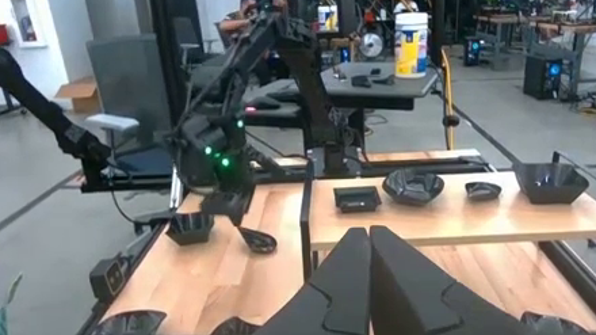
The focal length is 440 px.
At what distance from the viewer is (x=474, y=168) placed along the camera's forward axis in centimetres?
104.1

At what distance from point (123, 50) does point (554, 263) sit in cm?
211.7

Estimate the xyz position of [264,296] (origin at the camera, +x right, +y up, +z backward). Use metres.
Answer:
(-0.050, -0.197, -0.679)

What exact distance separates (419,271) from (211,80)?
1.994 ft

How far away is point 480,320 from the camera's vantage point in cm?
6.0

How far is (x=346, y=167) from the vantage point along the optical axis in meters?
1.062

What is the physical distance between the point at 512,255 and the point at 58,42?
5.535 meters

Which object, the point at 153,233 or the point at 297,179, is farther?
the point at 297,179

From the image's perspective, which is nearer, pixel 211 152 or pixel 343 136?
pixel 211 152

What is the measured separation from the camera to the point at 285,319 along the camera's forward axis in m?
0.062

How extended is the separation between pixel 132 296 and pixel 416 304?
0.720 m

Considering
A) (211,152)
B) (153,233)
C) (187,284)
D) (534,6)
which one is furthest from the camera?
(534,6)

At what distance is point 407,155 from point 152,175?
0.662 metres

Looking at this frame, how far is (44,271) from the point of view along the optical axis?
2367mm

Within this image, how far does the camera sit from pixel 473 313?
6.2 centimetres

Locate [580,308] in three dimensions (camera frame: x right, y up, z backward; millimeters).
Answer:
(397, -198, -585)

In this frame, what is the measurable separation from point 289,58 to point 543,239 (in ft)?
1.871

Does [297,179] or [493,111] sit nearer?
[297,179]

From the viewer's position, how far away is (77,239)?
8.744 feet

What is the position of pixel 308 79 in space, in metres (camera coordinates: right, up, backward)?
(0.023, 0.182, -0.915)

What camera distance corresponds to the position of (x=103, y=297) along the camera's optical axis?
2.295ft

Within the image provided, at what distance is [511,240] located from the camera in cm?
51.5

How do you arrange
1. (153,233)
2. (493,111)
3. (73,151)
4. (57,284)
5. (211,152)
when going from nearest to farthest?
(211,152), (153,233), (73,151), (57,284), (493,111)
